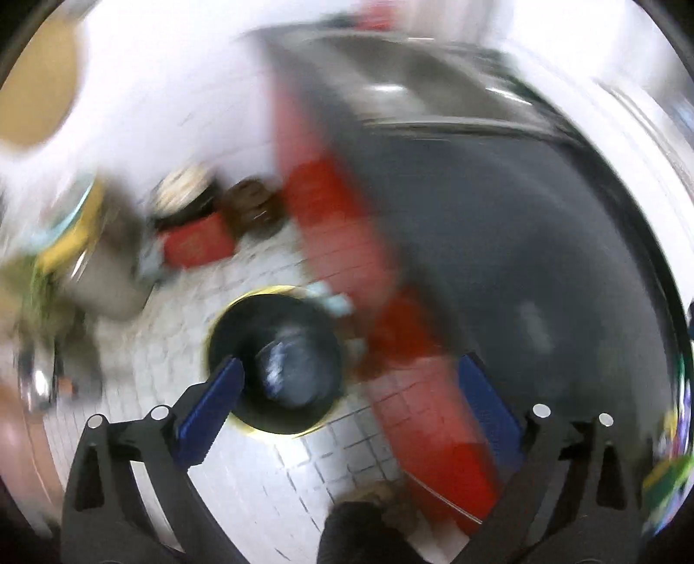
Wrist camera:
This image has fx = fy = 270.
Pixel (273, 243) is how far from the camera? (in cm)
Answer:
105.7 cm
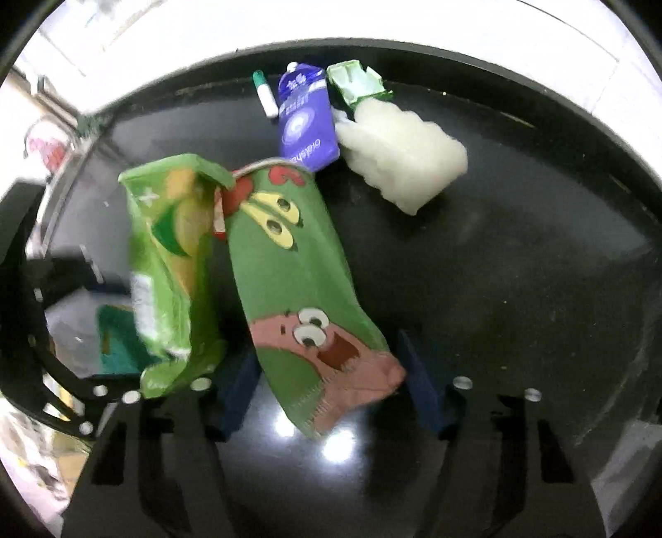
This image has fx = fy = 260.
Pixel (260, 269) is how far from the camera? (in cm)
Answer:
9.9 cm
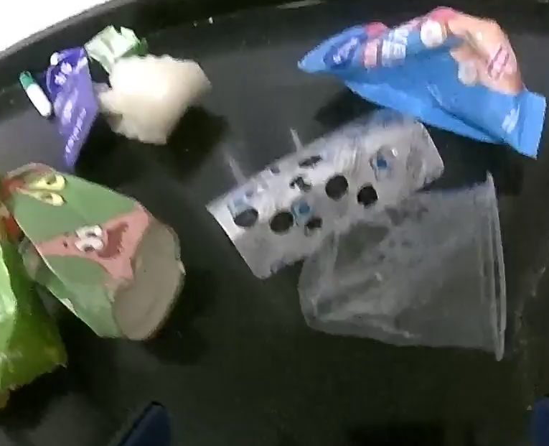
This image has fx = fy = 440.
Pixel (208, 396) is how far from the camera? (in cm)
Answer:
18.0 cm
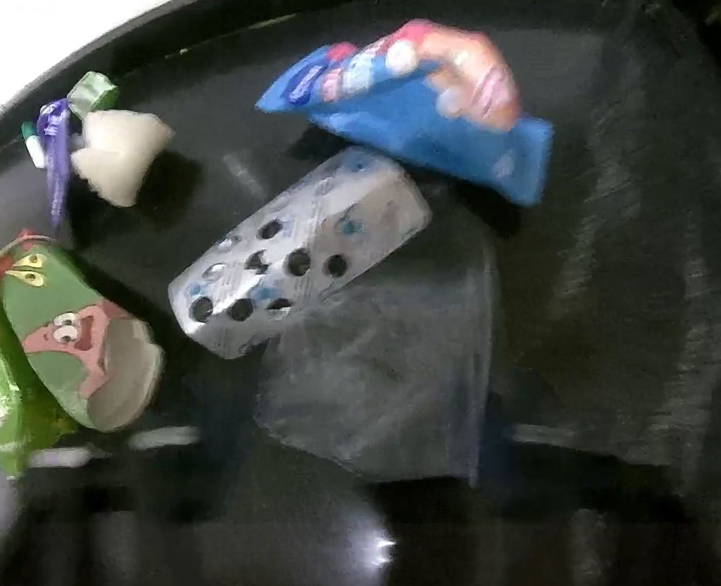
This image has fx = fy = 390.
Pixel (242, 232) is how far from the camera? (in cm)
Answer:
14.9 cm
